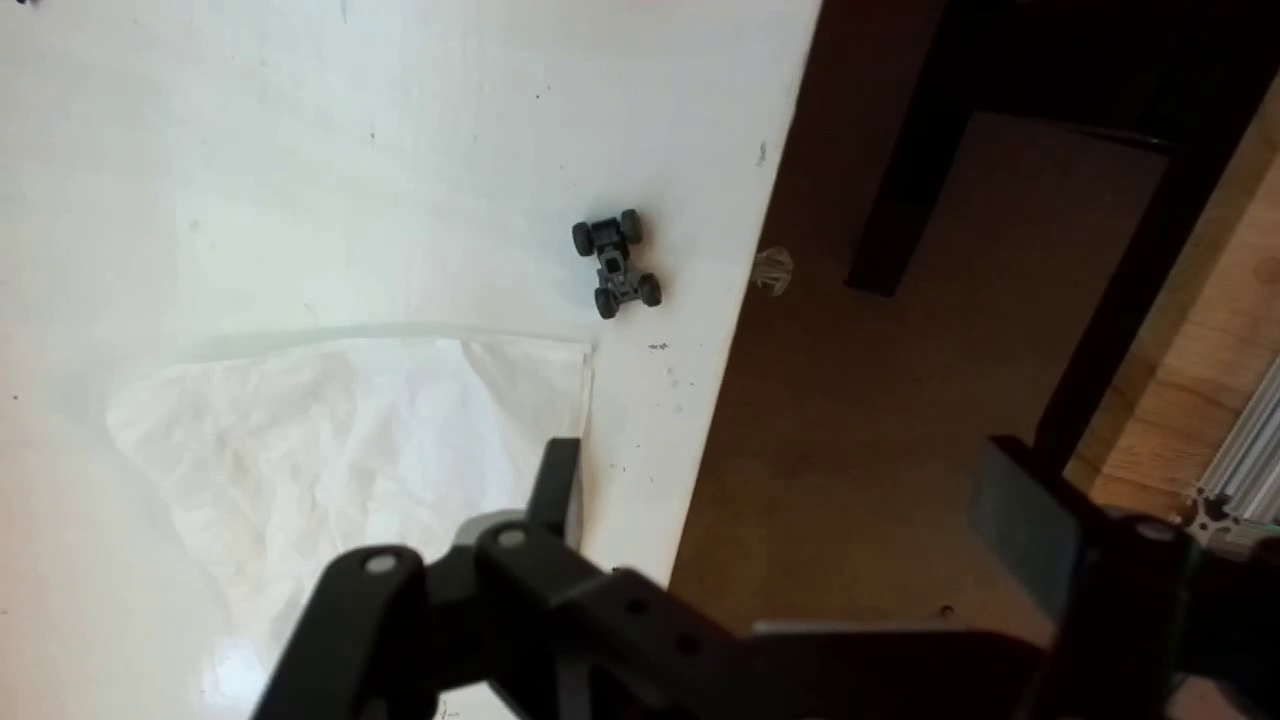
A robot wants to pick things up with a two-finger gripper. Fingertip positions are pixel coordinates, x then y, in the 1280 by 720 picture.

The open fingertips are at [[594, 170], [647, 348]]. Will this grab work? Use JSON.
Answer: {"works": true}

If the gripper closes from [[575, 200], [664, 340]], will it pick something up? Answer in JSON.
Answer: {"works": false, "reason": "slips"}

